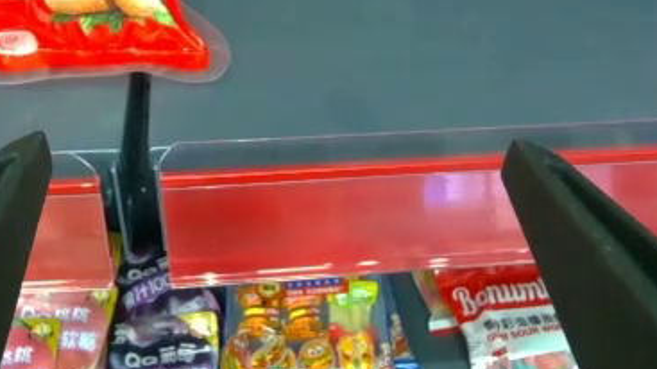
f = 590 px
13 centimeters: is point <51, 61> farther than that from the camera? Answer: yep
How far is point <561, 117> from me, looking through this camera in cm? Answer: Close to 22.6 centimeters.
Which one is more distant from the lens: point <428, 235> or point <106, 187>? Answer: Point <428, 235>, I'd say.
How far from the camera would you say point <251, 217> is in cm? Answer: Somewhere near 20.2 centimeters.
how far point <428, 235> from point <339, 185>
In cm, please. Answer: The distance is about 4.1 centimeters.
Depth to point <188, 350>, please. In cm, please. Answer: Depth: 53.7 centimeters.
